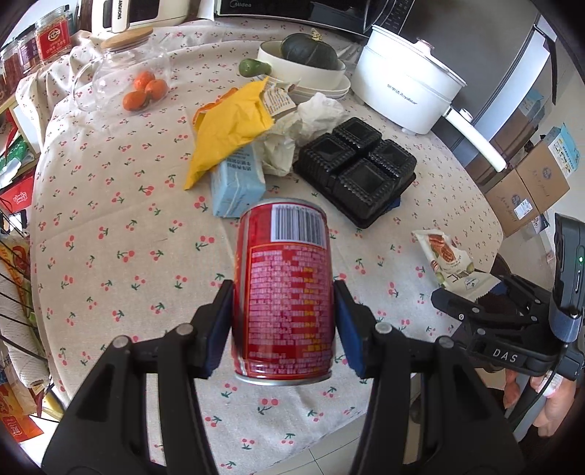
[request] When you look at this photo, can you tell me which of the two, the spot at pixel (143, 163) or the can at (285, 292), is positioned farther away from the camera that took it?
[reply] the spot at pixel (143, 163)
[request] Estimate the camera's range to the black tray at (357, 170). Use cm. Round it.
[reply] approx. 21 centimeters
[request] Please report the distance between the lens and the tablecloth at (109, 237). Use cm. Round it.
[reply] approx. 17 centimeters
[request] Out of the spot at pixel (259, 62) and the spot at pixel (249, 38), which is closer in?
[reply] the spot at pixel (259, 62)
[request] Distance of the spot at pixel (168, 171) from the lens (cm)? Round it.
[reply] approx. 22 centimeters
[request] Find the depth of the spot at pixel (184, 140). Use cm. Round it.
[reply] approx. 24 centimeters
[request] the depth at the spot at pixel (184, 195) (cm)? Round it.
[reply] approx. 21 centimeters
